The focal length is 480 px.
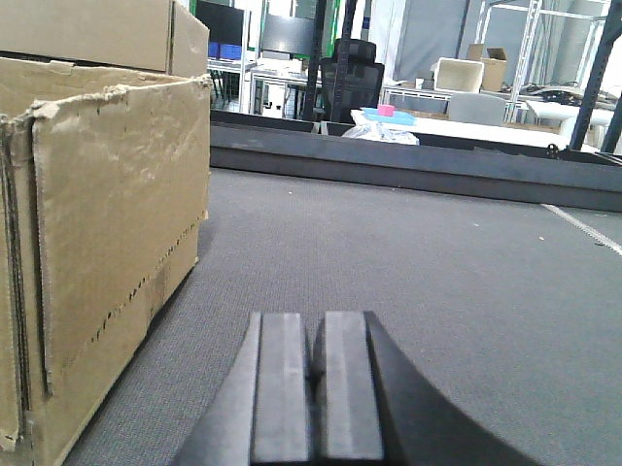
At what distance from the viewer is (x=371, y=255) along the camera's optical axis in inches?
23.22

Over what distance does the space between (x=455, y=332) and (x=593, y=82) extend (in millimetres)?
1849

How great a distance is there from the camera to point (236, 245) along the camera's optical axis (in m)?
0.58

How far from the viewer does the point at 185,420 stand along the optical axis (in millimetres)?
304

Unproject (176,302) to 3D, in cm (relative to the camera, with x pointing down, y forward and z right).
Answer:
(7.8, 43.7, -12.1)

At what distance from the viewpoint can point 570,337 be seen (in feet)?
1.50

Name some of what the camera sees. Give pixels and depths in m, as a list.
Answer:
- dark rail [408, 165]: 0.884 m

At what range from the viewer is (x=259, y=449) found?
7.1 cm

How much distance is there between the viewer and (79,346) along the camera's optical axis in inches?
9.91

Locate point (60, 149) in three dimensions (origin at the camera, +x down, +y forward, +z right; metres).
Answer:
(-0.029, 0.207, -0.107)

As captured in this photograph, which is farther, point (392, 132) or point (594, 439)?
point (392, 132)

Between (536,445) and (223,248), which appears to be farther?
(223,248)

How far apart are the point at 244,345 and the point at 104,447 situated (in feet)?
0.77

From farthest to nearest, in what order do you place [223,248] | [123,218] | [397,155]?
[397,155] > [223,248] > [123,218]

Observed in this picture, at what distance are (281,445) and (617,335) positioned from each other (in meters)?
0.51

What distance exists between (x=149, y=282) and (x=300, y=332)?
0.28 meters

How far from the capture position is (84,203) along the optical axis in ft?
0.77

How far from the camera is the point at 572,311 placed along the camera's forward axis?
509 mm
